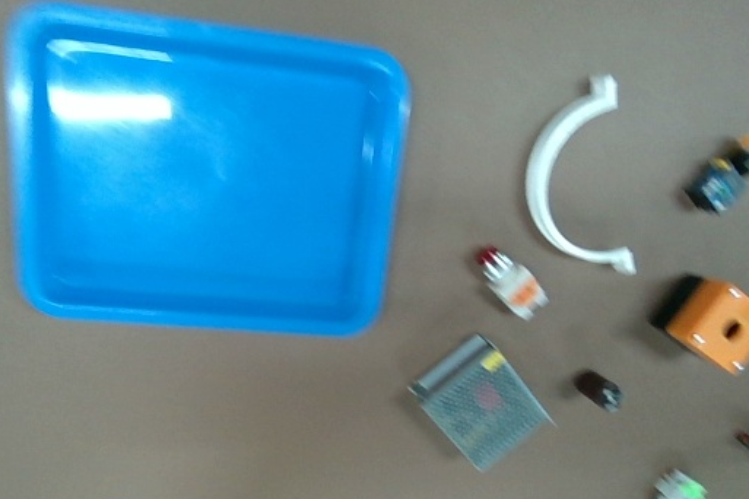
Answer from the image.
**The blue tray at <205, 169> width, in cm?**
33.7 cm

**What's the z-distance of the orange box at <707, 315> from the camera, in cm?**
58.0 cm

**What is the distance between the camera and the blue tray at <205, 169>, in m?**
0.527 m

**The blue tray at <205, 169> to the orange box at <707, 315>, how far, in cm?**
52.7 cm

